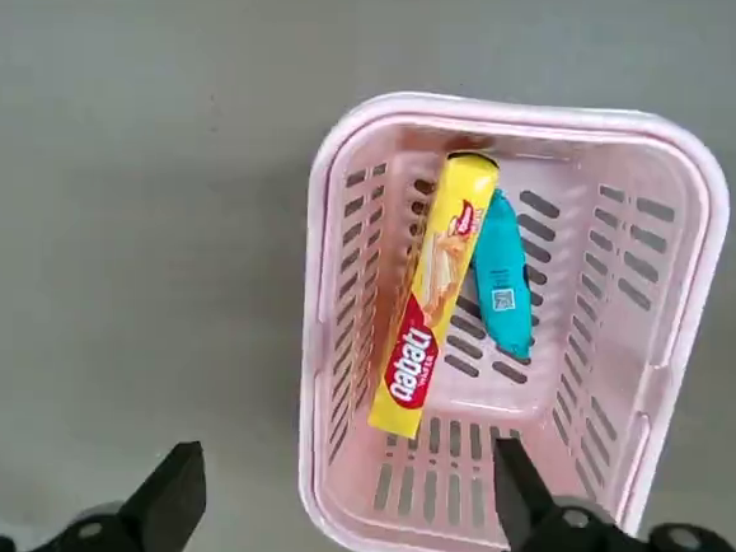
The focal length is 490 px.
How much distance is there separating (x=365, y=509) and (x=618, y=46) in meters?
0.363

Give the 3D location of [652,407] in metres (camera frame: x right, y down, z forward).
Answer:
(0.152, 0.070, 0.257)

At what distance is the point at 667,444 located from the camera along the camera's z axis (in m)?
0.418

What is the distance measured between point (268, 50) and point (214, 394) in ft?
1.031

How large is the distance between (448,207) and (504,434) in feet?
0.718

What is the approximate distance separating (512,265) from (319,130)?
7.18 inches

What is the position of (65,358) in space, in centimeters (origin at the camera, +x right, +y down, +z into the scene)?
(-30.1, 8.1, 49.5)

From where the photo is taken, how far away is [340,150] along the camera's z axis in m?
0.243

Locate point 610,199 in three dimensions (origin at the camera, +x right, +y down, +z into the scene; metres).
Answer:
(0.163, -0.052, 0.325)

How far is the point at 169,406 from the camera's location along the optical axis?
49.1 cm

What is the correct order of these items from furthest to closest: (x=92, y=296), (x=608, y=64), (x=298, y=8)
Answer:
(x=92, y=296)
(x=298, y=8)
(x=608, y=64)

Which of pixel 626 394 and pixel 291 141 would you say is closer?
pixel 626 394

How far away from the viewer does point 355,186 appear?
0.289 m

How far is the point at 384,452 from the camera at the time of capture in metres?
0.380

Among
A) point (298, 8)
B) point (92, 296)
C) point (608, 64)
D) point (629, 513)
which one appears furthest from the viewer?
point (92, 296)

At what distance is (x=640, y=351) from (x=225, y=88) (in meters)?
0.349

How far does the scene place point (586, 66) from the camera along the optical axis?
344 mm

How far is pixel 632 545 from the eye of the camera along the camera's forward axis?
9.5 cm

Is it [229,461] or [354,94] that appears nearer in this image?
[354,94]

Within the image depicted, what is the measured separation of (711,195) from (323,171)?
18.1cm

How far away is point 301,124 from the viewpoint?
390 millimetres

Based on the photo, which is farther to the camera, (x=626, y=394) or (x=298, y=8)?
(x=298, y=8)

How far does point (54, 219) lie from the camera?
451 mm
